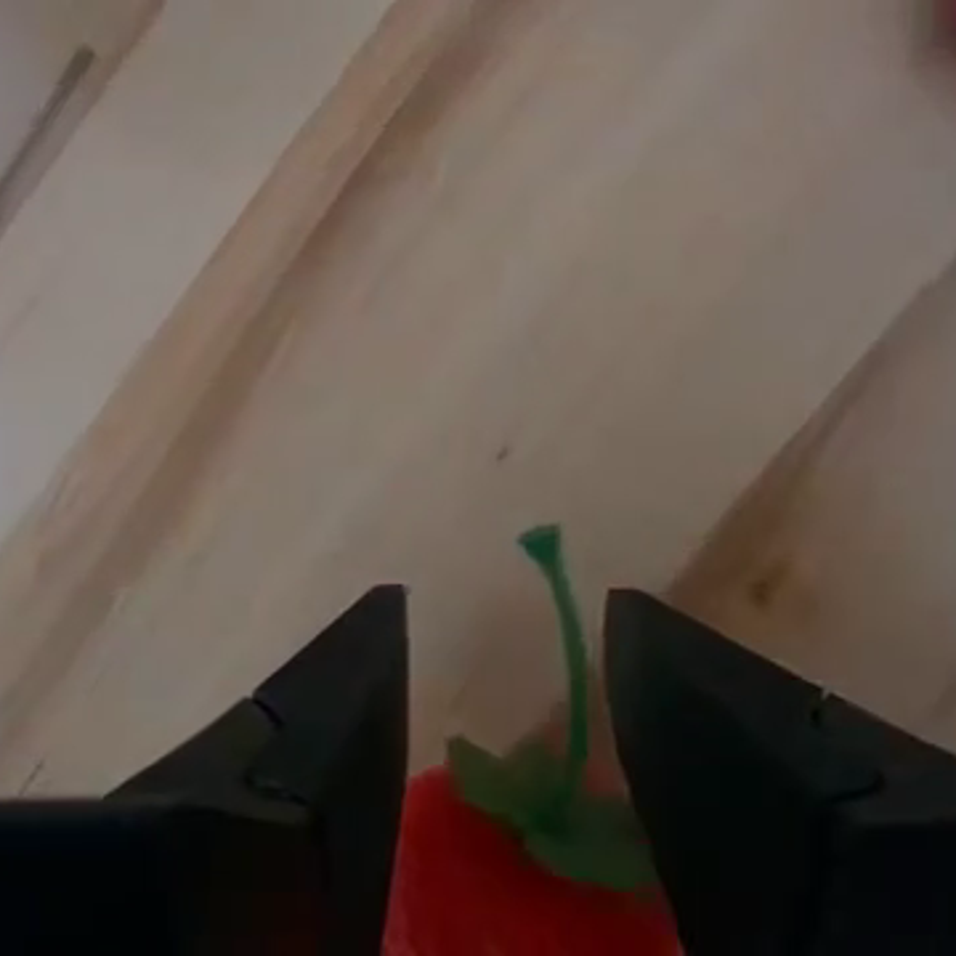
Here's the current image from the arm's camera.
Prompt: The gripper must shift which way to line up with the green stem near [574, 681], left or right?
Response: right

